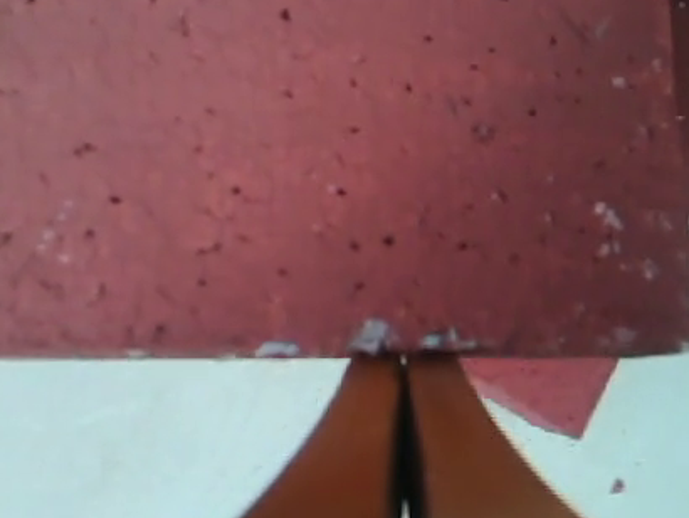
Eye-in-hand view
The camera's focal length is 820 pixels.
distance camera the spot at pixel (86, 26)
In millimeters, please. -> 105
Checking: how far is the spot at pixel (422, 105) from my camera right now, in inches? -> 4.2
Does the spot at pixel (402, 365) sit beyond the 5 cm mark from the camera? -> yep
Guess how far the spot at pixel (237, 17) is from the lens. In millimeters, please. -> 106
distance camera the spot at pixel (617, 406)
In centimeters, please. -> 25.9
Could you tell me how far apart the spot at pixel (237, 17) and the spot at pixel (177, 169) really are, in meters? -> 0.021
